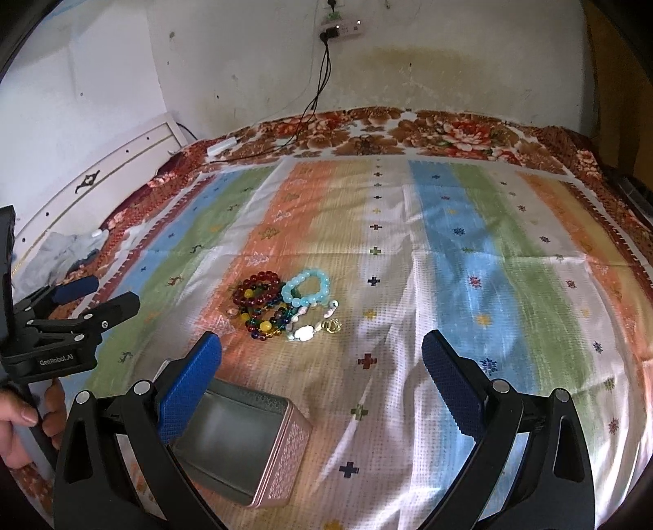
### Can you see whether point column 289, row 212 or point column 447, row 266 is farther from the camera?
Point column 289, row 212.

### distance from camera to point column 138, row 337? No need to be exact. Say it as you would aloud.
Two hundred ninety-six millimetres.

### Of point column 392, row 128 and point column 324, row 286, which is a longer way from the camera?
Point column 392, row 128.

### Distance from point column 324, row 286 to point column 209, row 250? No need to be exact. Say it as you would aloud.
Two hundred fifty millimetres.

